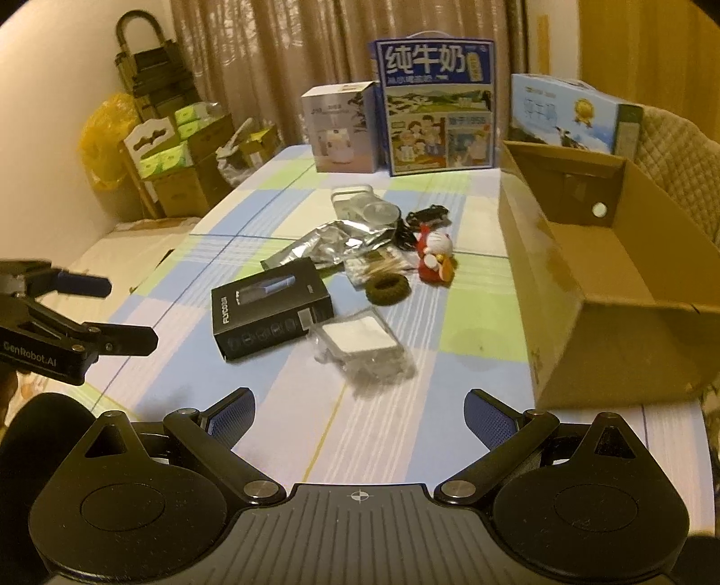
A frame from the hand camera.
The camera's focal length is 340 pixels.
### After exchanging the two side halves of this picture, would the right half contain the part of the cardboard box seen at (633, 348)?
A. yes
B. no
B

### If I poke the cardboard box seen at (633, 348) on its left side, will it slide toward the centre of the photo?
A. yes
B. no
B

